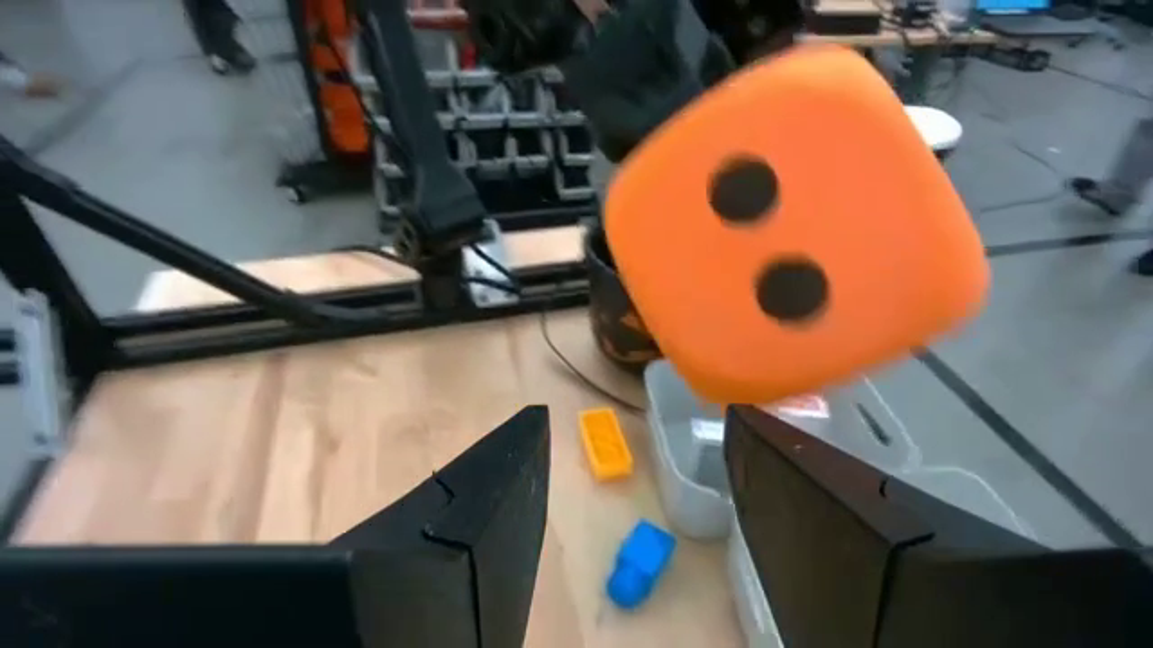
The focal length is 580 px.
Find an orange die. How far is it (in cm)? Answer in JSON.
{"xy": [791, 227], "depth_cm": 14.2}
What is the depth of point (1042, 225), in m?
2.686
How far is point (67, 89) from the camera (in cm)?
335.8
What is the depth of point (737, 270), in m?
0.149
